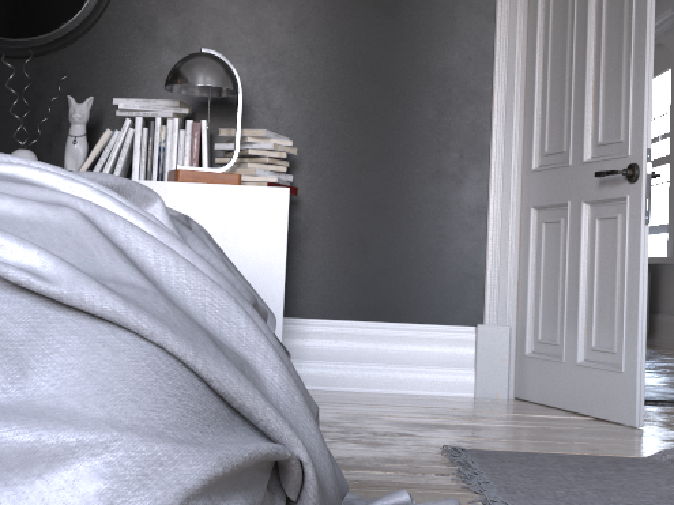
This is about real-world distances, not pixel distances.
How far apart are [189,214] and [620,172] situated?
5.75ft

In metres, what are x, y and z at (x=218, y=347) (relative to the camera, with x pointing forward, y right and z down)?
(1.85, -0.18, 0.14)

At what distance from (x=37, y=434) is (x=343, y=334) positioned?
4124mm

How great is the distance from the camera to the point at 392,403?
5.18 m

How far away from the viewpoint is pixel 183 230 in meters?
2.74

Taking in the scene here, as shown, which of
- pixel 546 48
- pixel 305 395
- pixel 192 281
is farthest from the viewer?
pixel 546 48

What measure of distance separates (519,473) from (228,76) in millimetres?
2354

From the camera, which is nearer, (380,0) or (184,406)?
(184,406)

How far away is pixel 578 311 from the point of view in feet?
16.9

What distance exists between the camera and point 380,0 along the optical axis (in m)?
5.72

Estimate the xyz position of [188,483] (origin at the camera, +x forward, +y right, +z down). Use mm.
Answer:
(1612, -196, 304)

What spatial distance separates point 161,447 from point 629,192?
3.50 meters

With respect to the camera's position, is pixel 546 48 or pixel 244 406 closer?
pixel 244 406

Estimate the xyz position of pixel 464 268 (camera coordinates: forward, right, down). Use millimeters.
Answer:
(5706, 603, 75)

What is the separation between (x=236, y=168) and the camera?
528 cm

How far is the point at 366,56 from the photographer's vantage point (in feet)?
18.7

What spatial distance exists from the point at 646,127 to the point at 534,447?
145 centimetres

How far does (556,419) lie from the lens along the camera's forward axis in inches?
191

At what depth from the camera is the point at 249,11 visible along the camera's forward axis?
5.69m

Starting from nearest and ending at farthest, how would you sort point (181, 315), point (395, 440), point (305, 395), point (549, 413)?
point (181, 315), point (305, 395), point (395, 440), point (549, 413)

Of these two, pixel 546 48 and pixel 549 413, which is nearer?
pixel 549 413

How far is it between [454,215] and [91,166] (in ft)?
5.56

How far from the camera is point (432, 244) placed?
5705 mm
